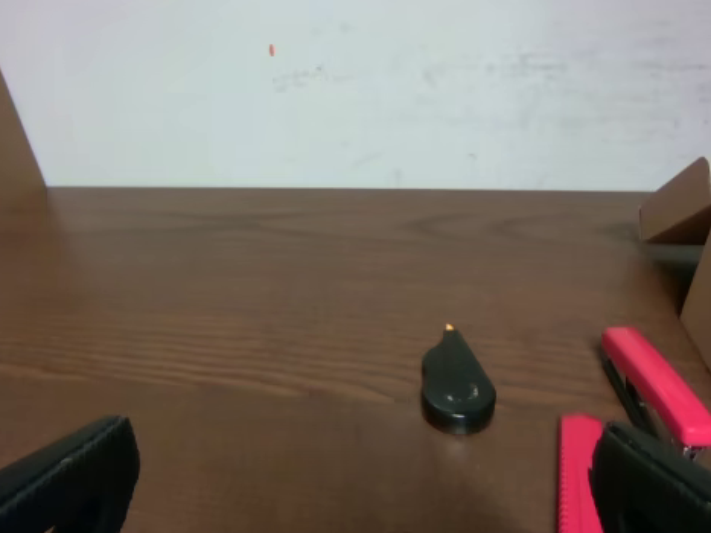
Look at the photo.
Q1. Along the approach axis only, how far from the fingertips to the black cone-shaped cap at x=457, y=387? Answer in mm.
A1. 176

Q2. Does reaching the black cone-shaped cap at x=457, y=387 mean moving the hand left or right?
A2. right

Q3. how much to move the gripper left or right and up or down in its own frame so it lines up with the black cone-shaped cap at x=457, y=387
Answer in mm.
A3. 60 to the right, 131 down

